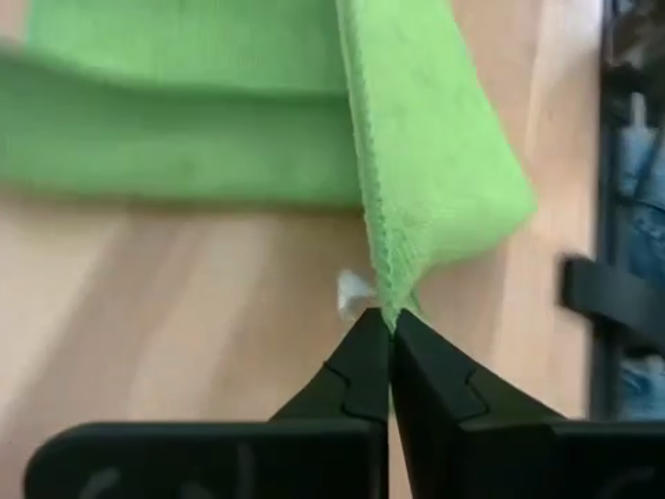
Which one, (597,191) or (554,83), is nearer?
(597,191)

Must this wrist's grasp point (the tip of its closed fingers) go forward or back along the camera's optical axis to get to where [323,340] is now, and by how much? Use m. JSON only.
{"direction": "forward", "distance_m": 0.046}

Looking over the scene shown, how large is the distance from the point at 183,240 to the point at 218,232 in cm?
1.2

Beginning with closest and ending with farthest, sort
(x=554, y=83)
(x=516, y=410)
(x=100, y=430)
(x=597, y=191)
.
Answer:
1. (x=100, y=430)
2. (x=516, y=410)
3. (x=597, y=191)
4. (x=554, y=83)

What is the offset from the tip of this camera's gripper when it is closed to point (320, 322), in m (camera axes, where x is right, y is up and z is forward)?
(-0.018, -0.005, 0.048)

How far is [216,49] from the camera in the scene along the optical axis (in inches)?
6.97

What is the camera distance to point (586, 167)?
0.749 feet

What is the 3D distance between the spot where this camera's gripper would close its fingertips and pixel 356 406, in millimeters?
49

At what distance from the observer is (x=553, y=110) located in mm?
238

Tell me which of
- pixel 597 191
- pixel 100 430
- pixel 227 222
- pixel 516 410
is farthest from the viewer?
pixel 597 191

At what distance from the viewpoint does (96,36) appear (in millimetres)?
167

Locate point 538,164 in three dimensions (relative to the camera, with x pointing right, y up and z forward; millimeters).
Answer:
(102, 42, 218)

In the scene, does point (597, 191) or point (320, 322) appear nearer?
point (320, 322)

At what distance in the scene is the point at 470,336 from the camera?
6.74 inches

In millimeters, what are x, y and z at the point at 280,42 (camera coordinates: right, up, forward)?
(-21, 85, 186)

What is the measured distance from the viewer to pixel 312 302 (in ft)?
0.519

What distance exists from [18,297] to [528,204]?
0.186m

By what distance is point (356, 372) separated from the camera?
7.2cm

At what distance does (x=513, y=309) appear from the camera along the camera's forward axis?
0.182m

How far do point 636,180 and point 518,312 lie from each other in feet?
0.367

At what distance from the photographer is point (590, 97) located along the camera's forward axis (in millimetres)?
252

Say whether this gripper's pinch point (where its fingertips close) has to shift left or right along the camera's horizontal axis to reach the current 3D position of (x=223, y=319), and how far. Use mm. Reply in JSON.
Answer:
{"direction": "left", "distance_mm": 49}

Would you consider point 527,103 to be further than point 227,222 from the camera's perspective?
Yes

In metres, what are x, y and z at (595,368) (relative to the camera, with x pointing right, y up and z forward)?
(0.110, -0.050, 0.182)

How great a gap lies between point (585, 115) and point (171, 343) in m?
0.241

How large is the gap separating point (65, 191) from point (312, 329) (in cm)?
9.2
